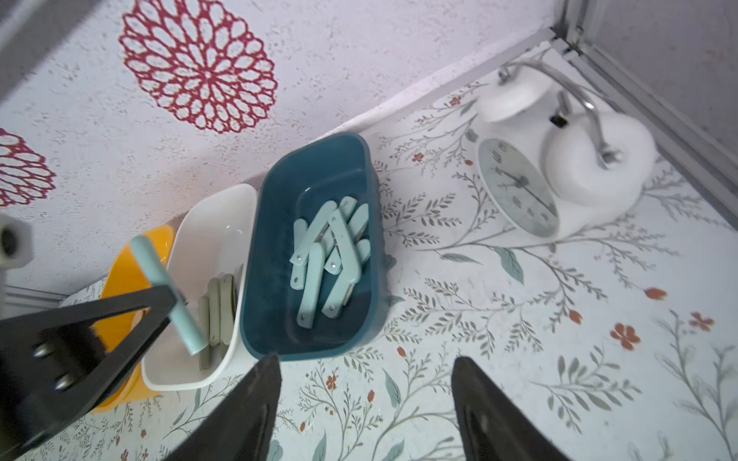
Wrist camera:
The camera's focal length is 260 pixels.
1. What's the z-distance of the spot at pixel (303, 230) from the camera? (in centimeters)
Depth: 36.9 cm.
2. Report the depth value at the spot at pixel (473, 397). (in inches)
It's about 3.1 in away.
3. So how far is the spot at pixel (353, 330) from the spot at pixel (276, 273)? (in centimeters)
approx 12.3 cm
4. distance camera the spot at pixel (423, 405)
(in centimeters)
23.9 cm or so.
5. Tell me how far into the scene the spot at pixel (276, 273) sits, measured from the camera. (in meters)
Close to 0.338 m.
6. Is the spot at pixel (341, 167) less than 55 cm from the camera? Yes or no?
Yes
